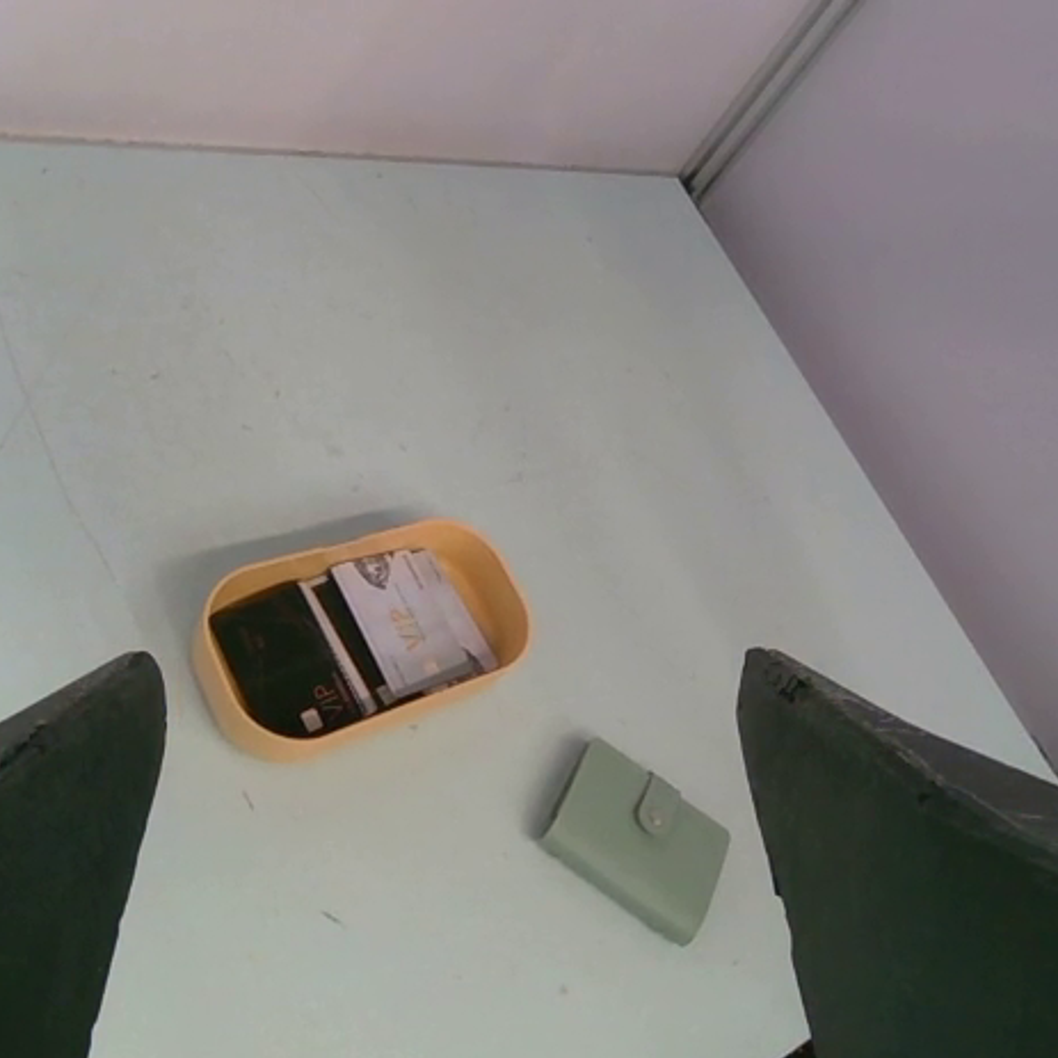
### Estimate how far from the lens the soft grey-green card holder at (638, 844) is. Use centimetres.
56.4 cm.

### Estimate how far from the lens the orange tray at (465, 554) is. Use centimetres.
60.3 cm.

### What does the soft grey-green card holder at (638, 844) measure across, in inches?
4.2 in.

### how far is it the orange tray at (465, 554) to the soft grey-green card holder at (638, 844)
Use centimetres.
19.8 cm.

